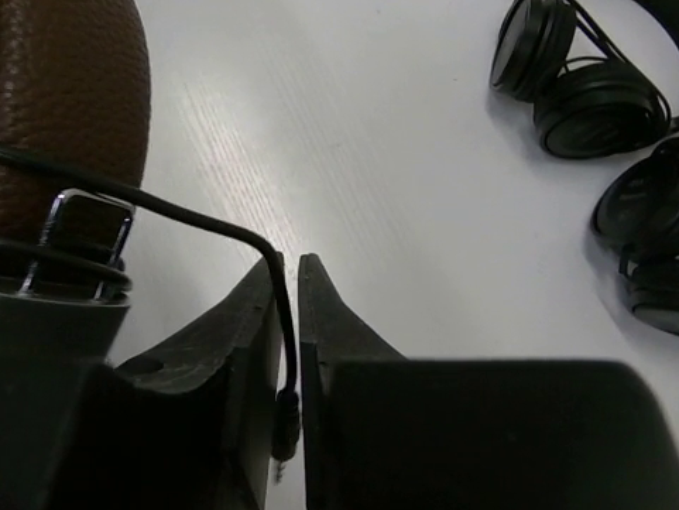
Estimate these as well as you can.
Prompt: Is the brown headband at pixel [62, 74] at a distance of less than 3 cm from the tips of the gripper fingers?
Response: nope

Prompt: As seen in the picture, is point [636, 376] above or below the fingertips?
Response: below

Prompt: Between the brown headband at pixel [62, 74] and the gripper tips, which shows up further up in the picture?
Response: the brown headband at pixel [62, 74]

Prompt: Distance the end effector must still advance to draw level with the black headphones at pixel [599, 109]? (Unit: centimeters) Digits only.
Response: 16.7

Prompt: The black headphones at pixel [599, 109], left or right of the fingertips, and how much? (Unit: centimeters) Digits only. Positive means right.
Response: 17.4

